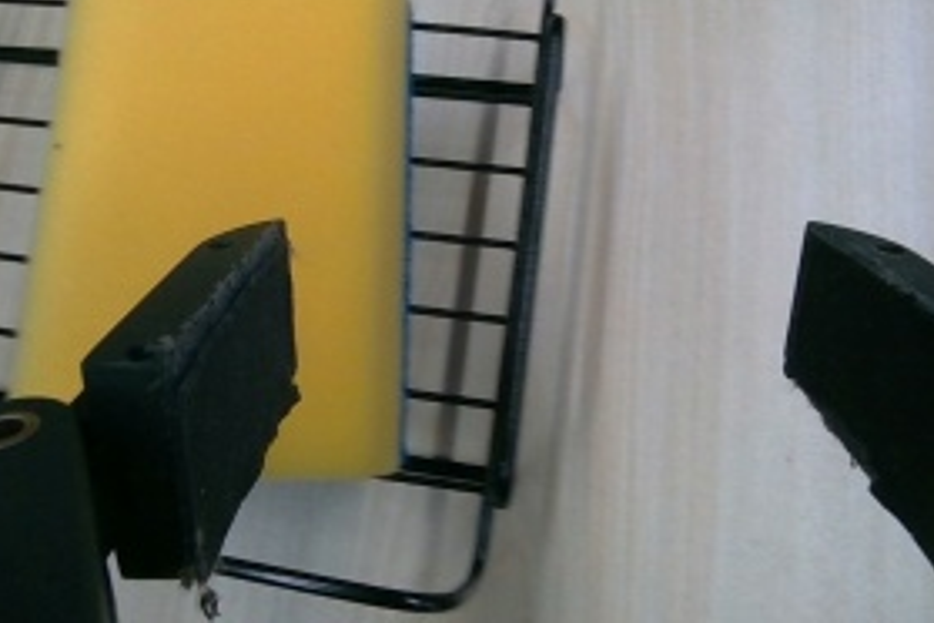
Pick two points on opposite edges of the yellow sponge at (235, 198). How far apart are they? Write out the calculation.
Real size ≈ 7.3 cm
Edges: (46, 191), (404, 206)
Size in pixels = √((404 − 46)² + (206 − 191)²) = 358 px
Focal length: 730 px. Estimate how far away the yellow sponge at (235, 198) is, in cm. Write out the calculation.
Distance from the camera = focal length × real size ÷ size in pixels = 730 × 7.3 ÷ 358 = 14.9 cm
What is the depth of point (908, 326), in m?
0.076
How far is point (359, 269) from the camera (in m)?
0.138
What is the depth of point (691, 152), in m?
0.202
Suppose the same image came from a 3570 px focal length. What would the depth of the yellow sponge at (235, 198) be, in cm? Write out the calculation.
Distance from the camera = focal length × real size ÷ size in pixels = 3570 × 7.3 ÷ 358 = 72.8 cm
